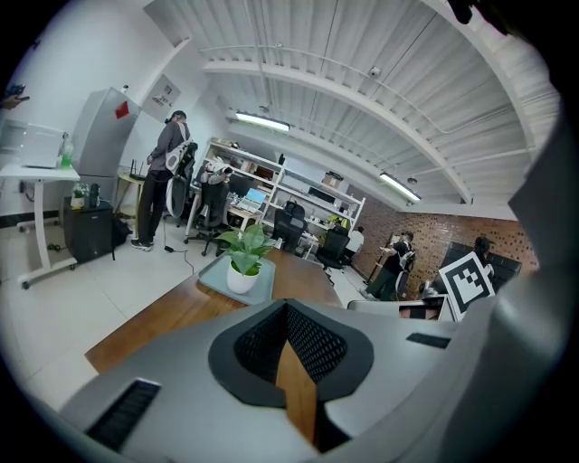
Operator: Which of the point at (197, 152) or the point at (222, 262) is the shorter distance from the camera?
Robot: the point at (222, 262)
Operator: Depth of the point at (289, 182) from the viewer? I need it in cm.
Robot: 422 cm
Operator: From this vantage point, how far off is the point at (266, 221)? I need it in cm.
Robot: 308 cm
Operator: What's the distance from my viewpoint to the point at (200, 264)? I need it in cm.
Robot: 151 cm
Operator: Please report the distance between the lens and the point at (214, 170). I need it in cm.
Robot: 148 cm
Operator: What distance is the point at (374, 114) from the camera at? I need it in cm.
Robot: 134 cm
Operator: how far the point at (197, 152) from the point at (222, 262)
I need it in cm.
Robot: 331 cm
